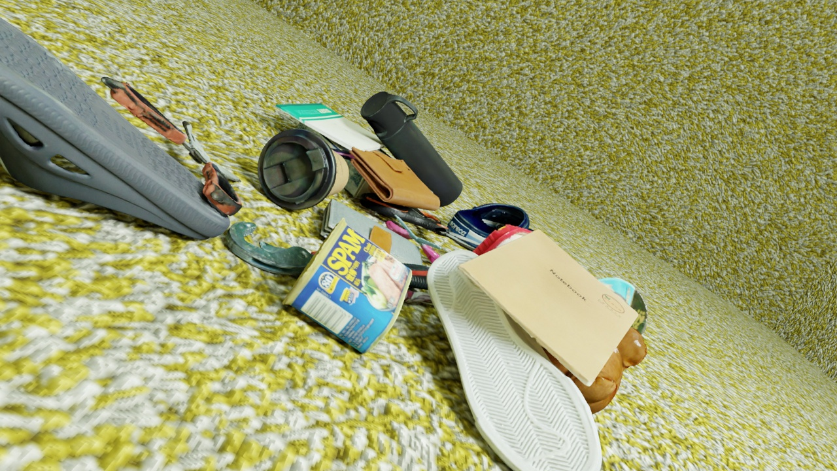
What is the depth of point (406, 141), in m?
1.03
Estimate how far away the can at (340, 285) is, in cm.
52.3
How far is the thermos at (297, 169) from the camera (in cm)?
73.4
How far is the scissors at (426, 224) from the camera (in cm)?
88.6
